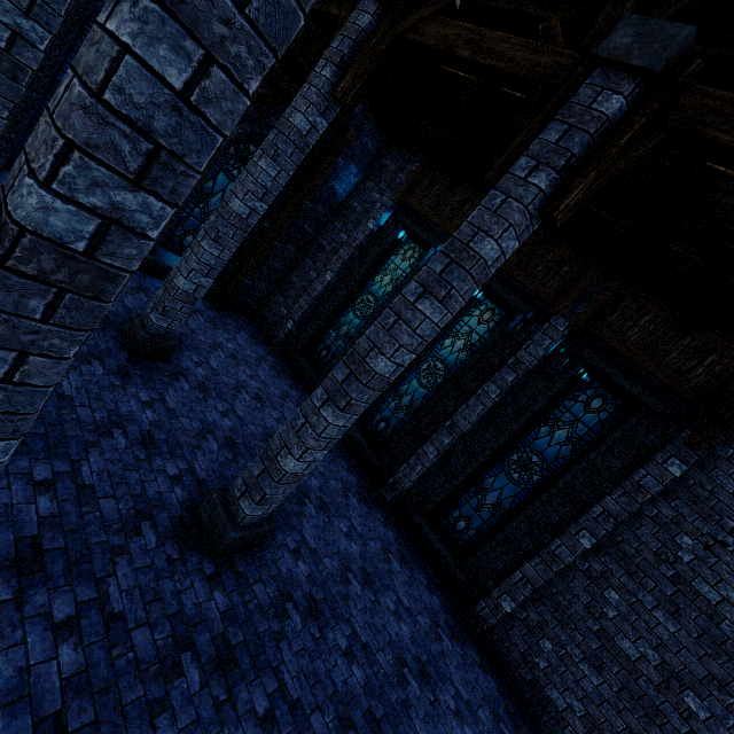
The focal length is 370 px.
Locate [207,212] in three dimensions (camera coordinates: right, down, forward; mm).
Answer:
(-4278, -4124, 9812)

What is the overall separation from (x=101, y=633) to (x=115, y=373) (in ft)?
12.8

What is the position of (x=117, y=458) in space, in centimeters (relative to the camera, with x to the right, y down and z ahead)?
(-326, 119, 479)

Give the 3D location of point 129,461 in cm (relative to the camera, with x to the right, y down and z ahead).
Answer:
(-316, 126, 488)

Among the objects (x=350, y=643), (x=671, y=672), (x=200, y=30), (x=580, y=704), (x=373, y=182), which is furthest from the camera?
(x=373, y=182)

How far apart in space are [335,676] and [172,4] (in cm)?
609

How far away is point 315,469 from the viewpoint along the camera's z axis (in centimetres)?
795

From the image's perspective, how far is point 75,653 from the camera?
3.08 m

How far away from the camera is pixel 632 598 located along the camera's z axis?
244 inches

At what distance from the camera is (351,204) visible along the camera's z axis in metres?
11.4

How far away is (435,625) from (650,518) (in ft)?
13.8

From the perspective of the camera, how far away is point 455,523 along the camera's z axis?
27.1 ft

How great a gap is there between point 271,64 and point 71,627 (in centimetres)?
448

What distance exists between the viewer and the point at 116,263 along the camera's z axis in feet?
5.85

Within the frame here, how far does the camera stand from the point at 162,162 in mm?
1620

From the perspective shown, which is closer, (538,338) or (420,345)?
(420,345)

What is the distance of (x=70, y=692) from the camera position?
289 cm

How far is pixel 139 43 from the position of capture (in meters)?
1.35

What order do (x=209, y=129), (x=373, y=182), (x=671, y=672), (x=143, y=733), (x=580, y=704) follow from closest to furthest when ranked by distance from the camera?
(x=209, y=129) < (x=143, y=733) < (x=671, y=672) < (x=580, y=704) < (x=373, y=182)

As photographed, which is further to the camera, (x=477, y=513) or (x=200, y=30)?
(x=477, y=513)

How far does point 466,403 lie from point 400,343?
15.5ft

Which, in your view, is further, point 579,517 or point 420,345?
point 579,517

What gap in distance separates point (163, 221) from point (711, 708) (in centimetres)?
923
